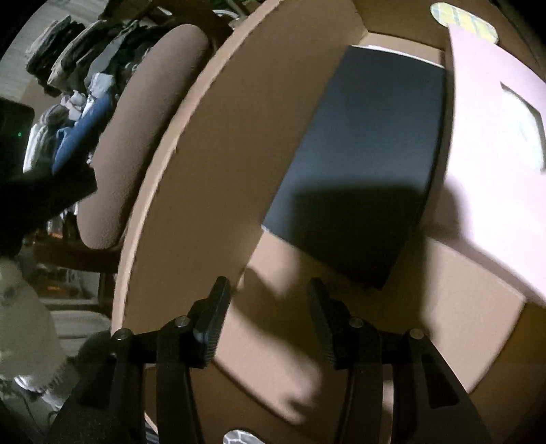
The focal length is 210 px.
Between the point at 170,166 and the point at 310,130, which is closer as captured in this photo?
the point at 170,166

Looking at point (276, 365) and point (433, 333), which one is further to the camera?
point (276, 365)

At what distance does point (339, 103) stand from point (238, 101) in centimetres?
7.0

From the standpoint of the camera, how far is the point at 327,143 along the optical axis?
0.388ft

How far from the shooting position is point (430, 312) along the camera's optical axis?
0.289ft

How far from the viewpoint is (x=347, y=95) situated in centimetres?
11.0

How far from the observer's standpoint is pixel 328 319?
0.261 ft

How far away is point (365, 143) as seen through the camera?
104 millimetres

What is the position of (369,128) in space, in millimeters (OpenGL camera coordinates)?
(59, 58, -103)

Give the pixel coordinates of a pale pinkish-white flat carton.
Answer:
(492, 163)

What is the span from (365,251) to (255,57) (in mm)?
117

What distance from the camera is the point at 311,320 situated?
12.5 centimetres

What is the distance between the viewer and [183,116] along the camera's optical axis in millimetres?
74

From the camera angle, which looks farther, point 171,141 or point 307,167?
point 307,167

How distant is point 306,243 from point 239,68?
0.105 m

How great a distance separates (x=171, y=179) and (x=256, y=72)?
6.5 cm

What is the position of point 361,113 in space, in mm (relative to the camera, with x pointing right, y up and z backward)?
(57, 69, -105)

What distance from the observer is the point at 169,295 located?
106mm

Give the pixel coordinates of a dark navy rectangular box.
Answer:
(358, 178)
